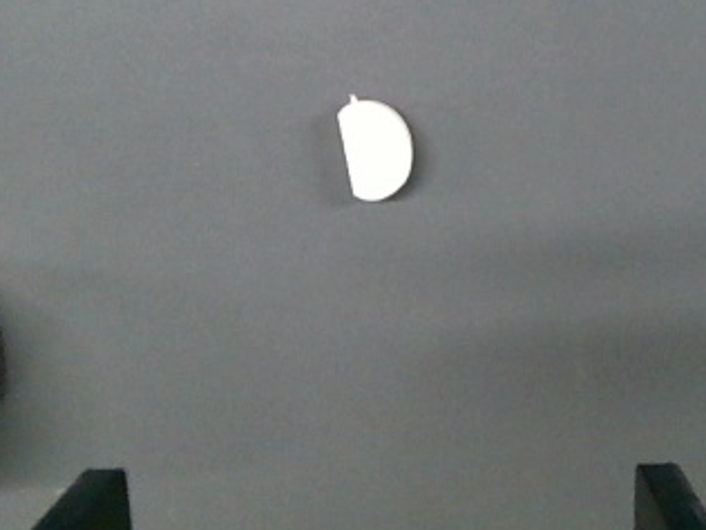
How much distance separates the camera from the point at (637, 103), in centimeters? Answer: 54.7 cm.
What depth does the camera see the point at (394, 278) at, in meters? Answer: 0.594 m.
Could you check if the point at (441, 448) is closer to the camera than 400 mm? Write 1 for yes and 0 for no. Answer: 0
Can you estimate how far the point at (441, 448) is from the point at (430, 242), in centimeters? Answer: 15.0 cm.
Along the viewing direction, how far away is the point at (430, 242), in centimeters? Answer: 58.5 cm.
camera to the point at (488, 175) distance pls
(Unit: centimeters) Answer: 57.0 cm.
